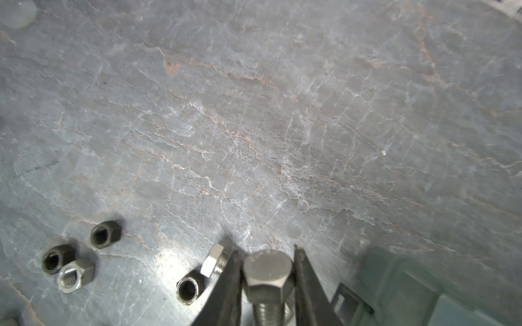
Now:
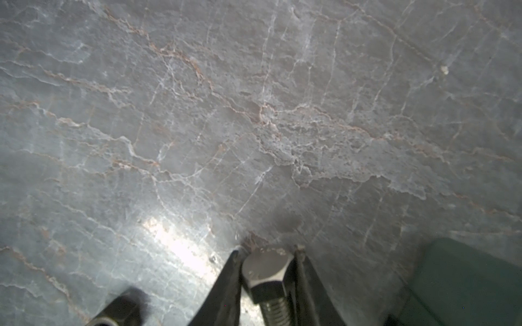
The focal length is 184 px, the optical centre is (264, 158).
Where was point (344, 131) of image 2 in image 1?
[327, 182]
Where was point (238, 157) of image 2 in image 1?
[268, 192]
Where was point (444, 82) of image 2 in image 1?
[383, 159]
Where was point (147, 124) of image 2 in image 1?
[220, 171]
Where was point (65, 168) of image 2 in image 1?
[173, 191]
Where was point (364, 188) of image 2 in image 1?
[338, 215]
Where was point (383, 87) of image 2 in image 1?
[349, 160]
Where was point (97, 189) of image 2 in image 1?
[188, 204]
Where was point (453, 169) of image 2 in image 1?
[390, 208]
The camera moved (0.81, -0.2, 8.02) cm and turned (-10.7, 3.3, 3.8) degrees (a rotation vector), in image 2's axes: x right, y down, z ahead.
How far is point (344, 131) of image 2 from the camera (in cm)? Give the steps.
Match in image 1: (327, 182)
Lens distortion: small
With the camera's turn undone = (327, 182) rotated by (10.7, -3.3, -3.8) degrees = (315, 144)
Shift in x = 315 - 344 = -29 px
Pixels from centre = 315 - 264 = 51 px
Depth = (focal length * move right - pixels from centre * move ahead) / shift = (184 * 0.81 - 51 * 8.02) / (-29) = (149.04 - 409.02) / (-29) = -259.98 / (-29) = 9.0 cm
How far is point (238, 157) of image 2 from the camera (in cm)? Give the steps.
Match in image 1: (268, 192)
Lens distortion: small
With the camera's turn undone = (268, 192) rotated by (10.7, -3.3, -3.8) degrees = (258, 157)
Shift in x = 258 - 238 = 20 px
Pixels from centre = 258 - 264 = -6 px
Depth = (focal length * move right - pixels from centre * move ahead) / shift = (184 * 0.81 - (-6) * 8.02) / 20 = (149.04 - (-48.12)) / 20 = 197.16 / 20 = 9.9 cm
